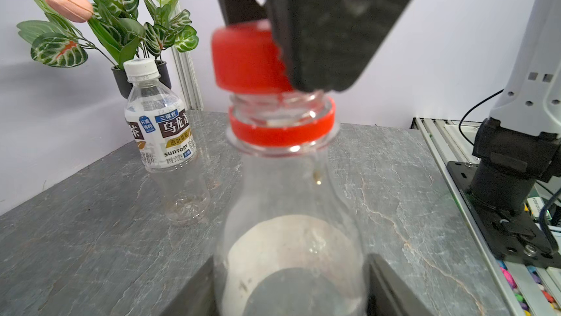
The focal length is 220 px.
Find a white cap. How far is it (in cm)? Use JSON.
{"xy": [141, 69], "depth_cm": 23.8}
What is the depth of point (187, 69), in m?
0.705
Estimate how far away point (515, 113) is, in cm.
24.7
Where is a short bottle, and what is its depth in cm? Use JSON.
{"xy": [156, 118], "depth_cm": 24.9}
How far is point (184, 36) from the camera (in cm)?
41.9
